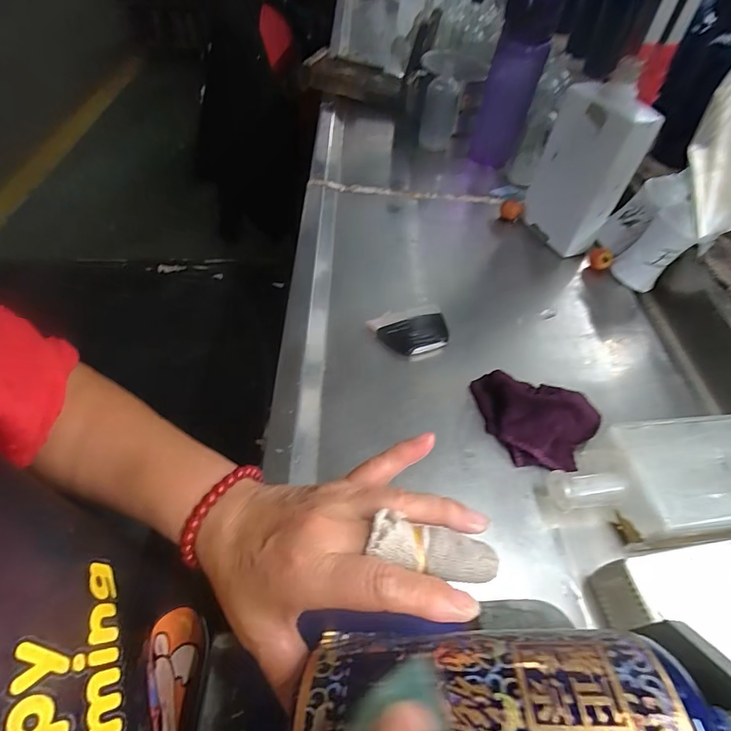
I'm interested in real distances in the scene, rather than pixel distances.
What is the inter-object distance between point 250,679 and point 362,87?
899 millimetres

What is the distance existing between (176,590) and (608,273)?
1.946 ft

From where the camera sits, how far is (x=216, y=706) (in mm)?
248

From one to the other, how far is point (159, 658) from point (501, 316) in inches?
17.65

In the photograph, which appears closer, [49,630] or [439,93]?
[49,630]

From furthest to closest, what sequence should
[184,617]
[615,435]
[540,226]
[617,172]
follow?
[540,226] > [617,172] > [615,435] > [184,617]

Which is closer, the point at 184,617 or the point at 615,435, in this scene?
the point at 184,617

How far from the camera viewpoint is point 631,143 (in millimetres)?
472

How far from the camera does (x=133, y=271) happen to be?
1.10 m

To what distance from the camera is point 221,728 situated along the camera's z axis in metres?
0.24

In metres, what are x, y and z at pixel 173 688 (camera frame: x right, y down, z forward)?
(-0.117, 0.196, 0.265)

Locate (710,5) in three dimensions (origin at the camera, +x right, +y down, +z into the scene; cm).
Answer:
(54.3, -56.6, 68.7)

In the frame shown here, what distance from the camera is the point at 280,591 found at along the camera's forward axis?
20.7 cm

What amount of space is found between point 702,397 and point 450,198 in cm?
41.7

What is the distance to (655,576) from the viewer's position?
28.6cm

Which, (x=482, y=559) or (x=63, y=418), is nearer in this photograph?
(x=482, y=559)

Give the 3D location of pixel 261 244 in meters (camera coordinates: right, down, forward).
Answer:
(-0.397, -0.460, 1.665)

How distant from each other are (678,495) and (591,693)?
222 mm

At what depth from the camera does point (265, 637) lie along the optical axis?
0.21m

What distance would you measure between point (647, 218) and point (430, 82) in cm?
39.3

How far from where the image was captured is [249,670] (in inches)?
10.19

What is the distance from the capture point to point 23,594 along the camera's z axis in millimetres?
180

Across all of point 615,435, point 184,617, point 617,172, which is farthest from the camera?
point 617,172
